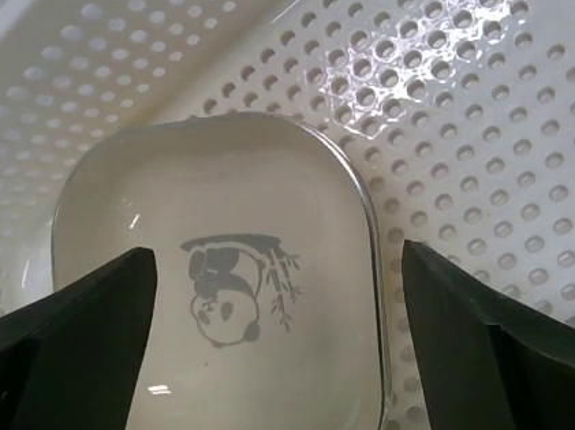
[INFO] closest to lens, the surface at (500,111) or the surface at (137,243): the surface at (500,111)
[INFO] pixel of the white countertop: no white countertop visible
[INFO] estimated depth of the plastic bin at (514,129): 20 cm
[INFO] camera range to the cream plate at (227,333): 24 cm
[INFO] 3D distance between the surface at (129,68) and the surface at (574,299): 19 cm
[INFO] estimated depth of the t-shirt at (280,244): t-shirt not found
